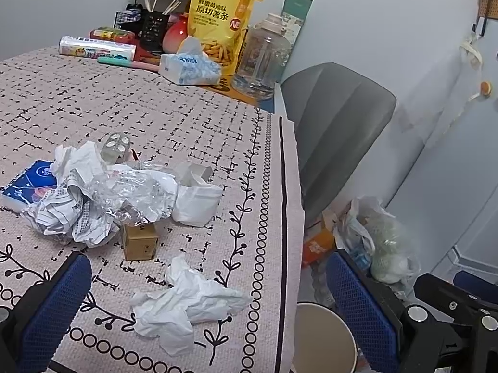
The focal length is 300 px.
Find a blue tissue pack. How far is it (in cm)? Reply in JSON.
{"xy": [34, 182], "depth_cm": 26.1}
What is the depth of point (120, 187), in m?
0.238
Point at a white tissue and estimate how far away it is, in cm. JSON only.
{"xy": [165, 315], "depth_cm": 17.7}
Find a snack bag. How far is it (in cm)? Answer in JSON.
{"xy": [219, 11], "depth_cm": 77.0}
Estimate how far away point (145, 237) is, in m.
0.238
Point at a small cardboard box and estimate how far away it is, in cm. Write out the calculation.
Location: (139, 241)
Edges: (122, 243), (157, 241)
Size in the image = sqrt((157 - 122)^2 + (243 - 241)^2) = 35 px
Actual size ≈ 3.0 cm
Depth = focal length * actual size / size in the image = 300 * 3.0 / 35 = 25.7 cm
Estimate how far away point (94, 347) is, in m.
0.173
